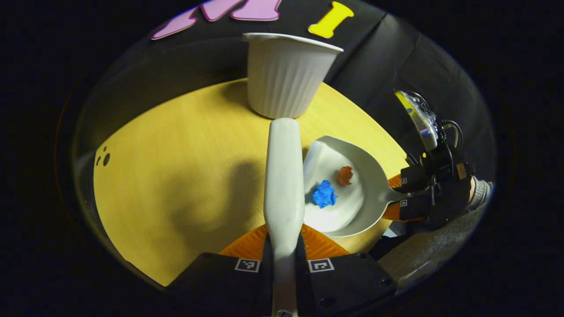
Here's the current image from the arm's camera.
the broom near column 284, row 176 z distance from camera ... 11.5 cm
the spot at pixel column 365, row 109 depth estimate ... 60.8 cm
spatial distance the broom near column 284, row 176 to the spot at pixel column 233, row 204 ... 16.6 cm
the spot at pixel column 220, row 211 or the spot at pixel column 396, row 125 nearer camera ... the spot at pixel column 220, row 211
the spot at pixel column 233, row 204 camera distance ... 23.5 cm
